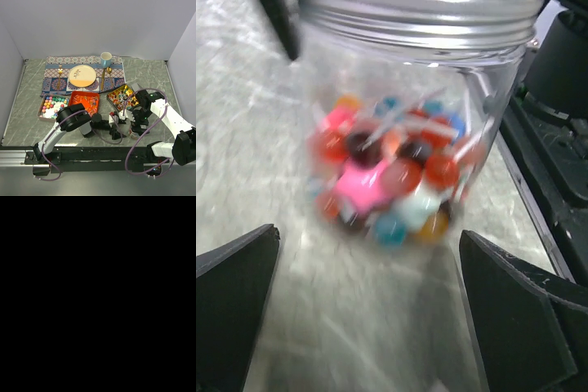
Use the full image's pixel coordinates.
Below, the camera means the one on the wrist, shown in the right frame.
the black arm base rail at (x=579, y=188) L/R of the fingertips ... Right
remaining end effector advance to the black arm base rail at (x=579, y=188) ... 5.0cm
